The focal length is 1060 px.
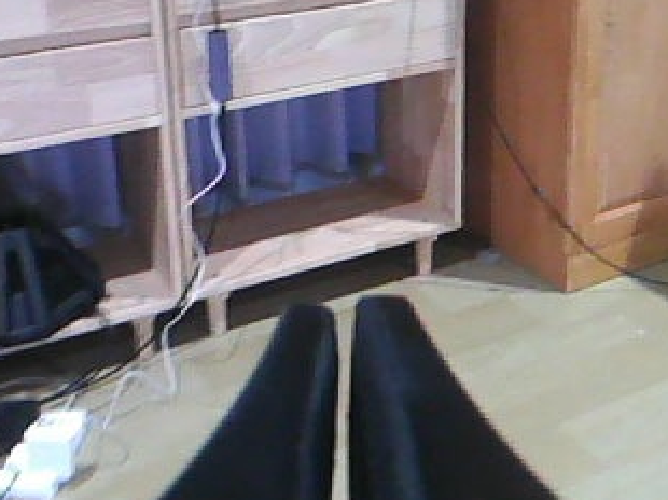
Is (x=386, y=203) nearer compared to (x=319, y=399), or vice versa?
(x=319, y=399)

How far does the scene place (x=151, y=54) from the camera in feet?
5.567

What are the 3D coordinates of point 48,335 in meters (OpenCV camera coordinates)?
(-0.469, 0.137, 1.790)

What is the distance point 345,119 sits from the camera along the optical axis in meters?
2.341

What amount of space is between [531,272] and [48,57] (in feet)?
3.513

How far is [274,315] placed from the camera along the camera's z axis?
2.064 meters

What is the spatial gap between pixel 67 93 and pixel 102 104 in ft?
0.194

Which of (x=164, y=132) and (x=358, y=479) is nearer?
(x=358, y=479)

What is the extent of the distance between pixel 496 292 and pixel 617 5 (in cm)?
60.5

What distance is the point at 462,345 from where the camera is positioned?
195.3 cm

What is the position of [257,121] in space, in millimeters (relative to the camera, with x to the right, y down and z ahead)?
(-163, -270, 2242)

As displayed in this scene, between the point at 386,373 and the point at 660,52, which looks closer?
the point at 386,373

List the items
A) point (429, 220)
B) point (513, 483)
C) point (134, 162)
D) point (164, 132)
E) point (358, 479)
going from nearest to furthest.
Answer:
1. point (513, 483)
2. point (358, 479)
3. point (164, 132)
4. point (134, 162)
5. point (429, 220)

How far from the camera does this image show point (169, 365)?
1.920 m

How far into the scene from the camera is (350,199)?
2256 mm

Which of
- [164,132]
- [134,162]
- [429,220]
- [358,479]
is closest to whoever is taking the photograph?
[358,479]

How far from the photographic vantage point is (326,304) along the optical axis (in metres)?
2.092

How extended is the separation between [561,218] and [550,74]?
285mm

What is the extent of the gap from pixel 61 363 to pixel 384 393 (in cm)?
189.1

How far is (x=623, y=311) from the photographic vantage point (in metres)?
2.046

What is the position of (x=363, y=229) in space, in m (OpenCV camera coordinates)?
(0.057, -0.040, 2.124)

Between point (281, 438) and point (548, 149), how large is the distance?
2.001 m

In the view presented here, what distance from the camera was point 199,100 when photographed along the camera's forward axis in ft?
5.793
